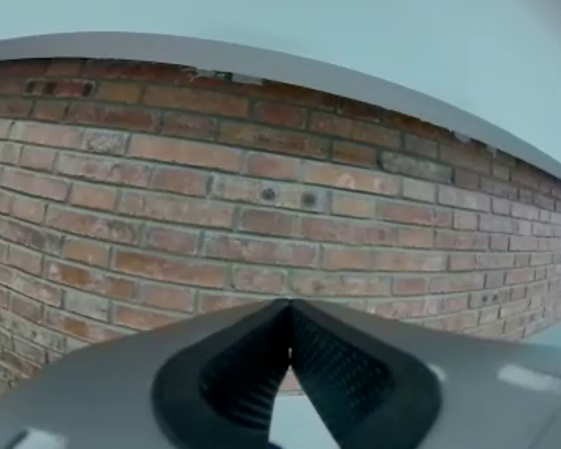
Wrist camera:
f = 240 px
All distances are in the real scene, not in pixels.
Pixel (132, 323) to pixel (414, 321), how far?
0.648 m.

Give me the depth of pixel (170, 168).
0.438 m.

how far is pixel (170, 168) from pixel (231, 302) in real life
0.294 m.

In terms of depth, which comes first from the camera: pixel (231, 302) or pixel (414, 321)?
Pixel (231, 302).

how far apart pixel (389, 299) and pixel (289, 238)
0.286 m.

Depth estimate for pixel (289, 238), please.
0.482 m.

What depth does the camera see pixel (124, 290) at?
0.437 m.

Which of these two is further from the camera: pixel (132, 323), pixel (389, 299)?
Pixel (389, 299).

